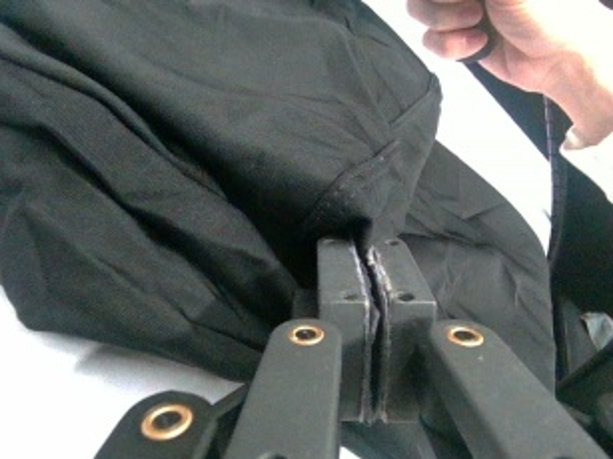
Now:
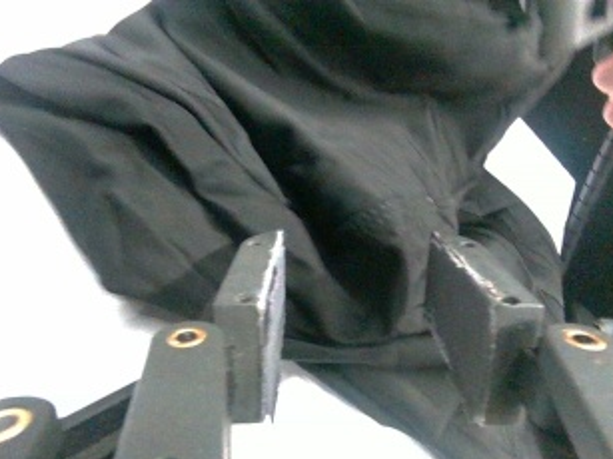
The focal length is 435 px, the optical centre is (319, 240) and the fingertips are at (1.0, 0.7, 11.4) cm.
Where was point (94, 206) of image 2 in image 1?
[9, 227]
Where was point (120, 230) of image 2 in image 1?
[40, 251]
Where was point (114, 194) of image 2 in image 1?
[30, 210]
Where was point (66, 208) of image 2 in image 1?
out of view
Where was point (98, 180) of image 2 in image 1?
[12, 195]
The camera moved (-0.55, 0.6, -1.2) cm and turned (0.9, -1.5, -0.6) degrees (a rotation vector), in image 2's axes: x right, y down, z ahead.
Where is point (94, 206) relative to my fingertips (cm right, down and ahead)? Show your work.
Match in image 1: (9, 227)
Lens distortion: small
With the camera's turn undone = (9, 227) rotated by (-0.9, 1.5, 0.6) degrees = (26, 231)
Parallax in x = 26 - 94 = -68 px
Pixels from centre = 26 - 319 = -293 px
Depth = (focal length · move right - pixels from centre · move ahead) / parallax = (435 · (-0.55) - (-293) · (-1.2)) / (-68) = (-239.25 - 351.6) / (-68) = -590.85 / (-68) = 8.7 cm
Right of the camera = (x - centre x) · depth / focal length = (94 - 319) · 8.7 / 435 = -4.5 cm
Down from the camera = (y - centre y) · depth / focal length = (206 - 240) · 8.7 / 435 = -0.7 cm
Offset = (right, down, depth) - fingertips = (-4.5, -0.7, 8.7) - (1.0, 0.7, 11.4) = (-5.5, -1.4, -2.7) cm
Would closing now pinch that exact spot? no
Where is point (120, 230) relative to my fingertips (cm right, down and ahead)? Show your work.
Match in image 1: (40, 251)
Lens distortion: small
With the camera's turn undone = (40, 251) rotated by (-0.9, 1.5, 0.6) degrees = (56, 255)
Parallax in x = 56 - 120 = -64 px
Pixels from centre = 56 - 319 = -263 px
Depth = (focal length · move right - pixels from centre · move ahead) / parallax = (435 · (-0.55) - (-263) · (-1.2)) / (-64) = (-239.25 - 315.6) / (-64) = -554.85 / (-64) = 8.7 cm
Right of the camera = (x - centre x) · depth / focal length = (120 - 319) · 8.7 / 435 = -4.0 cm
Down from the camera = (y - centre y) · depth / focal length = (230 - 240) · 8.7 / 435 = -0.2 cm
Offset = (right, down, depth) - fingertips = (-4.0, -0.2, 8.7) - (1.0, 0.7, 11.4) = (-5.0, -0.9, -2.7) cm
Would closing now pinch that exact spot? maybe
